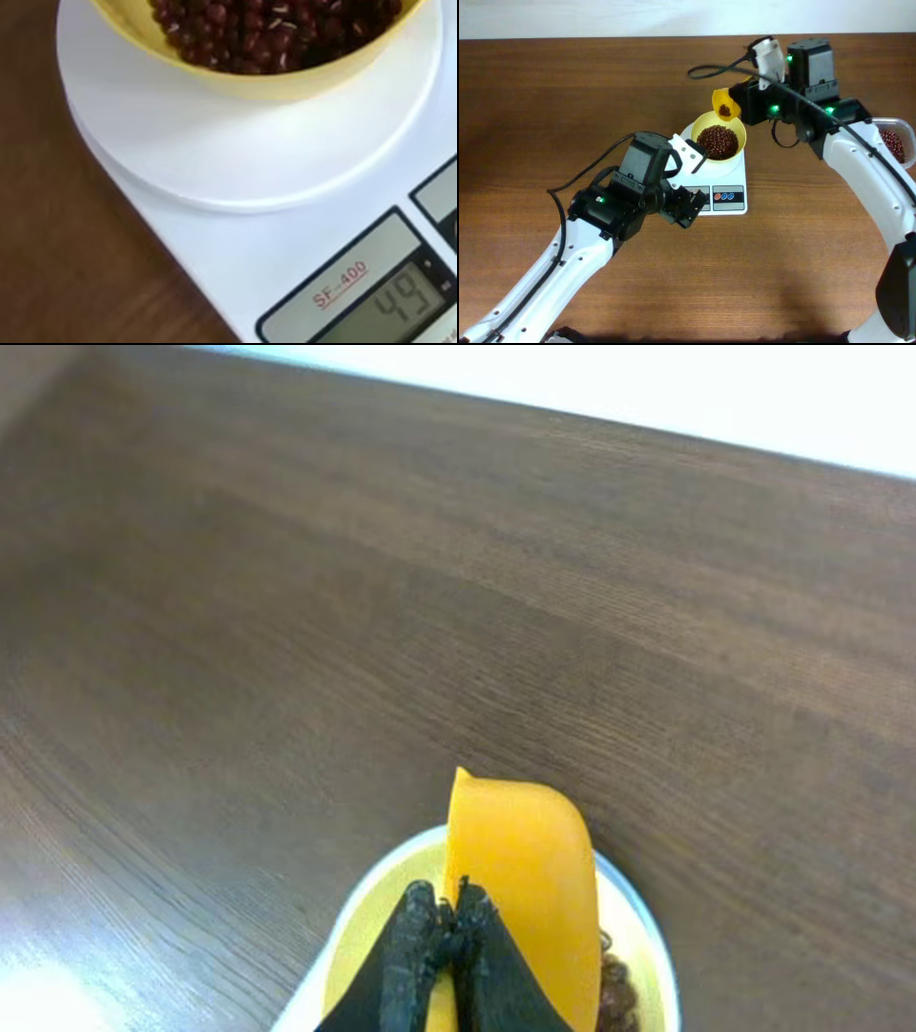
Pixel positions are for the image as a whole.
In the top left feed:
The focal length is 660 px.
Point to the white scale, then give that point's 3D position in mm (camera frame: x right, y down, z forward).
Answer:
(232, 145), at (2, -9, 239)

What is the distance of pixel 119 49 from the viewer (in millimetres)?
255

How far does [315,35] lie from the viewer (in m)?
0.231

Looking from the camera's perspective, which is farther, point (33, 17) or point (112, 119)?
point (33, 17)

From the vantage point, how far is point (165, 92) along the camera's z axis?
0.248 metres

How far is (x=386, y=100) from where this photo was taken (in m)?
0.233

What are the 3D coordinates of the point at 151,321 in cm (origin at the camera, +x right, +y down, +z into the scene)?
(-2.9, 5.8, 26.5)

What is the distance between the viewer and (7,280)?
0.281 meters

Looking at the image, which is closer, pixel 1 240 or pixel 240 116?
pixel 240 116

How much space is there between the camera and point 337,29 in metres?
0.230

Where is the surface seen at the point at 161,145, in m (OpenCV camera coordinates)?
(-0.022, -0.009, 0.245)

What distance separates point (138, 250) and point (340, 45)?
0.114 m

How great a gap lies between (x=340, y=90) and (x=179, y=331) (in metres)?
0.111

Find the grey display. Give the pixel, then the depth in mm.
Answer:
[394,317], 228 mm

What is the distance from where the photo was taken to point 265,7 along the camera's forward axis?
0.236m

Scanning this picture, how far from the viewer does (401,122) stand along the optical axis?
23.1cm

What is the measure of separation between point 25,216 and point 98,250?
34 mm

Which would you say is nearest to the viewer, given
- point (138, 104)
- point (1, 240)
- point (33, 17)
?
point (138, 104)

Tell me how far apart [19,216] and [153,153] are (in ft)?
0.245
